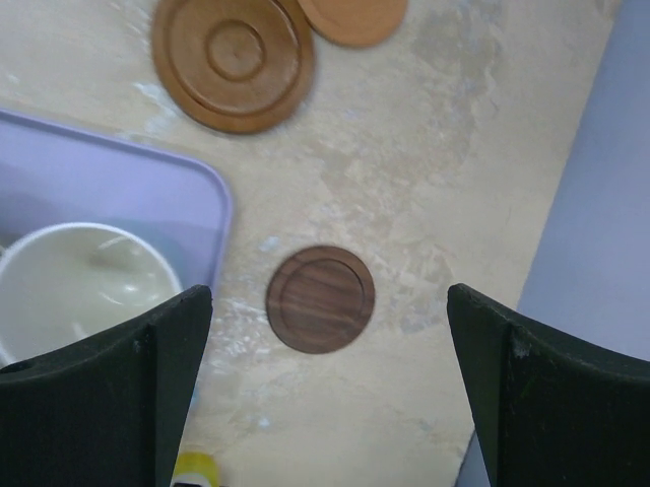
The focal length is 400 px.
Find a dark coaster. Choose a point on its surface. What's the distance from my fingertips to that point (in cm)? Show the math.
Where the fingertips would meet: at (328, 291), depth ≈ 15.0 cm
Dark coaster: at (321, 291), depth ≈ 32.1 cm
Ahead = object depth - fingertip depth = 32.1 - 15.0 = 17.1 cm
Right of the fingertips ≈ -0.7 cm
Down from the fingertips ≈ 1.8 cm
Total distance = √(ahead² + right² + down²) = √(17.1² + (-0.7)² + 1.8²) = 17.2 cm
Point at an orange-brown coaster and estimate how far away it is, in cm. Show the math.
Pixel: (234, 60)
Edge pixels: (155, 66), (314, 66)
Size in pixels = 314 - 155 = 159 px
True size ≈ 10.8 cm
Depth = focal length × true size / size in pixels = 400 × 10.8 / 159 = 27.2 cm
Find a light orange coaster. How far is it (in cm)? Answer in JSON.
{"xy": [350, 22], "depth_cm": 29.4}
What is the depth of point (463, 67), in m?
0.330
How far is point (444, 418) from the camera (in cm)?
38.1
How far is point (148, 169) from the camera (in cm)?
27.5
